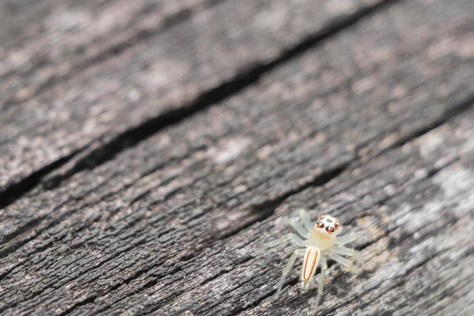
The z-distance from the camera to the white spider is 10cm.
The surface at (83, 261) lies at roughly 10cm from the camera.
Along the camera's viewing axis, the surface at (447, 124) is 10cm out.
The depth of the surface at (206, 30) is 11cm.
